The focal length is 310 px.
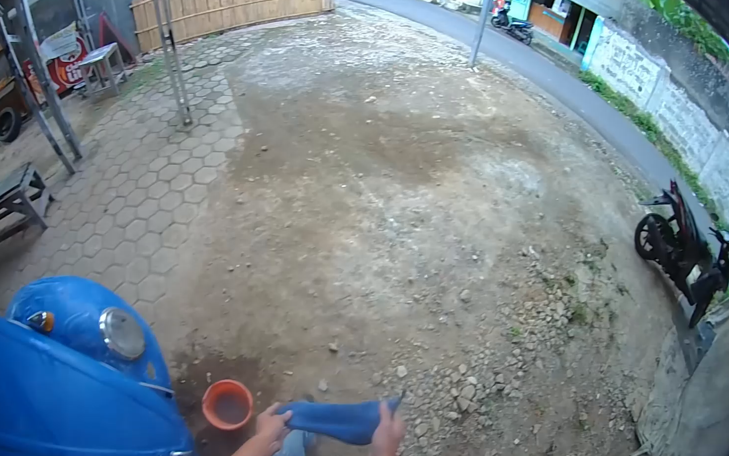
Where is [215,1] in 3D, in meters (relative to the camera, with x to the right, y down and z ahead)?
(-2.088, -3.489, 3.251)

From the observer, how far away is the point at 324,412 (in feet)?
1.767

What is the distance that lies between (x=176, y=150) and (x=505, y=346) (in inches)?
113.65

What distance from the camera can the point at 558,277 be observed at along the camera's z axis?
193.3 cm

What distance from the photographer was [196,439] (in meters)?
1.071

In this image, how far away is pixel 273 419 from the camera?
1.607 feet

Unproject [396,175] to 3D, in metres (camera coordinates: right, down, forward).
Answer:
(0.254, -0.404, 2.340)

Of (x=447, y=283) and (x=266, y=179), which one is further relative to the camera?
(x=266, y=179)

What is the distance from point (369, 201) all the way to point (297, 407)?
1.658 m

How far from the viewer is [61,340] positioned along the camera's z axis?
0.603 meters

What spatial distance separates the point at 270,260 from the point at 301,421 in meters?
1.352

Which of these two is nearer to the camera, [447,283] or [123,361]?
[123,361]

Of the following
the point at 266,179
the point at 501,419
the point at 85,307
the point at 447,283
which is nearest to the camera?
the point at 85,307

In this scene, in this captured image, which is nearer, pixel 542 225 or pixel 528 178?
pixel 542 225

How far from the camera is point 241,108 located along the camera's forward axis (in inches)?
103.76

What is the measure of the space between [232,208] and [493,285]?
1.850m

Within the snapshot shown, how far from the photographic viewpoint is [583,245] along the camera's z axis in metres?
2.137

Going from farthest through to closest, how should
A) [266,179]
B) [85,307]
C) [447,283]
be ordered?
1. [266,179]
2. [447,283]
3. [85,307]

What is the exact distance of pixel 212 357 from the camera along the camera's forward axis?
1.353 m

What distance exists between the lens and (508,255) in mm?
2060

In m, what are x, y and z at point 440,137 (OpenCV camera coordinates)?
(0.746, -0.859, 2.781)

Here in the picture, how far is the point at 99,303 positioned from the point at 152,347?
1.033 ft

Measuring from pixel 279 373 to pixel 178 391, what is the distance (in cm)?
58.4
